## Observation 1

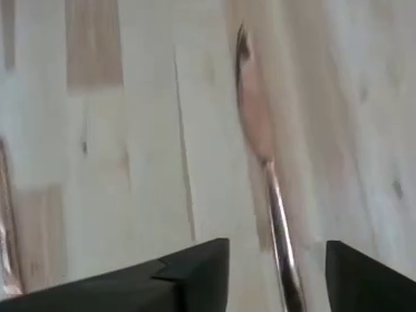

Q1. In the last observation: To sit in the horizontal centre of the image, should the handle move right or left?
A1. Left

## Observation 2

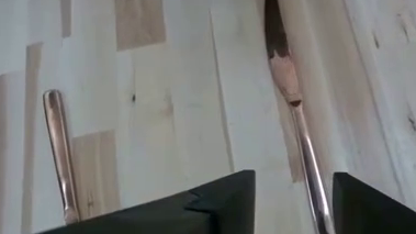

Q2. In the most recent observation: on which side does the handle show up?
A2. Right

